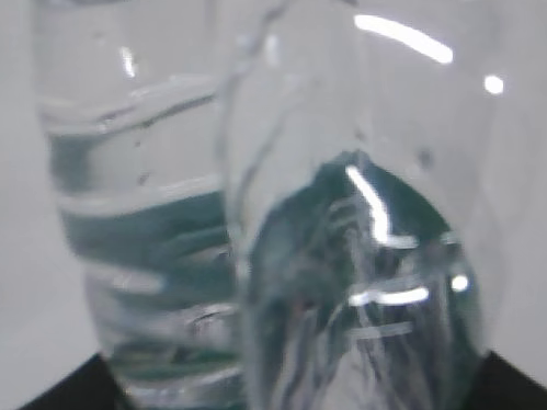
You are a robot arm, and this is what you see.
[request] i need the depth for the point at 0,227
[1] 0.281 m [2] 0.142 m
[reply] 1
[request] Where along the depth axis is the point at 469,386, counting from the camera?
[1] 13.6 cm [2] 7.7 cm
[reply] 2
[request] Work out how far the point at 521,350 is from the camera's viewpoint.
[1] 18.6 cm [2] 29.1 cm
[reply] 2
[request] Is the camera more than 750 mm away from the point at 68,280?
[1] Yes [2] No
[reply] 2
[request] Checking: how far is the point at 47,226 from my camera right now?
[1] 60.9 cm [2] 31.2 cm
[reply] 2
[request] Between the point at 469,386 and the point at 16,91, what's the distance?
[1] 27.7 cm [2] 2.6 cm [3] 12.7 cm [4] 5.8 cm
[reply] 1
